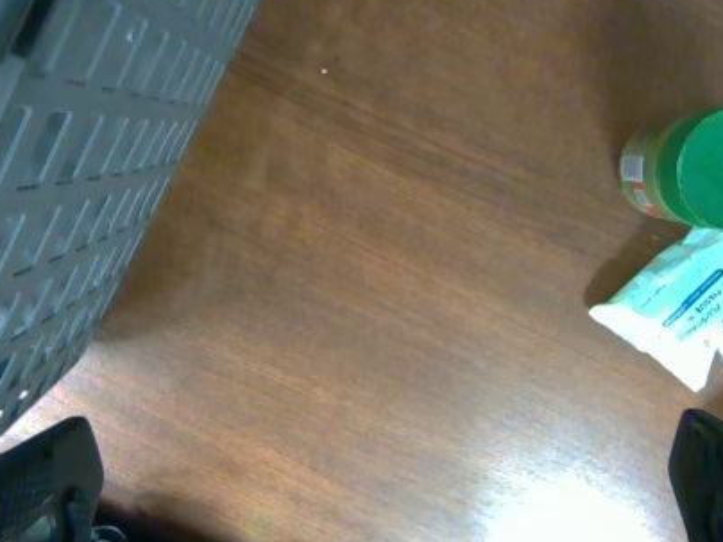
The grey slotted basket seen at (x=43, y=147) sits 0.153 m from the gripper's fingertips.
